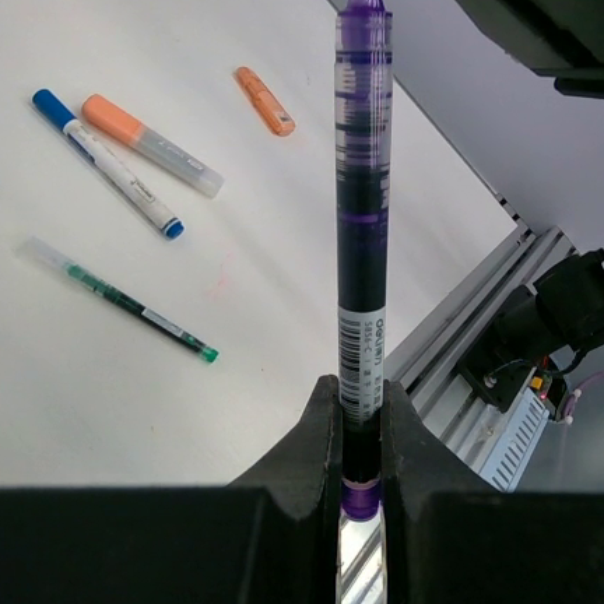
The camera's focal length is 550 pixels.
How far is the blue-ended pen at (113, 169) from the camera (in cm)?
39.9
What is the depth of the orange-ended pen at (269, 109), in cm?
58.3
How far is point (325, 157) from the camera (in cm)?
58.5
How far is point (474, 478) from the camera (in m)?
0.08
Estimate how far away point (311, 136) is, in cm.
58.9
